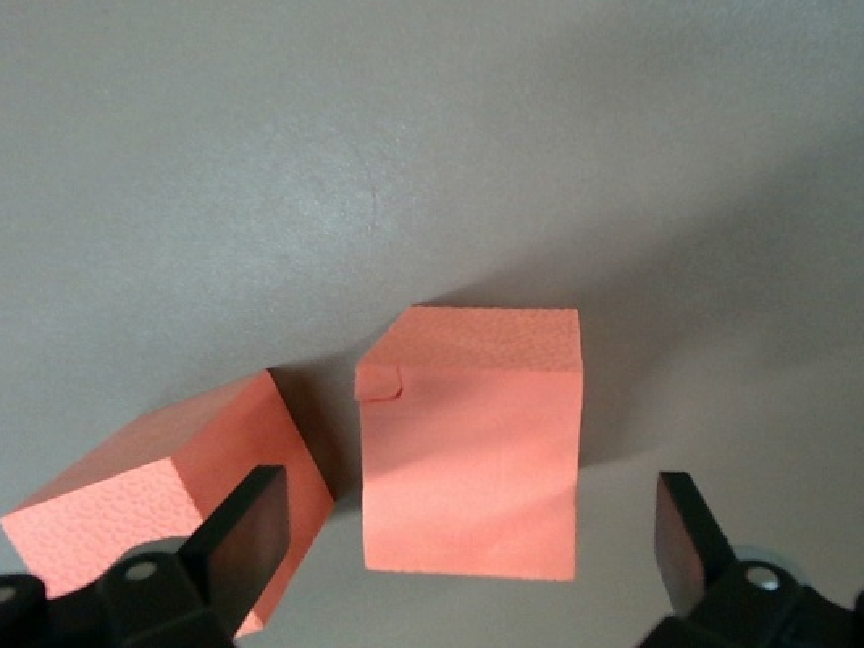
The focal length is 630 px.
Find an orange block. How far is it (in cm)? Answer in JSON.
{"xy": [469, 393], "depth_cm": 16.2}
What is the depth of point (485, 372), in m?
0.16
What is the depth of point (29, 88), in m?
0.21
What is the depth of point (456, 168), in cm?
20.8
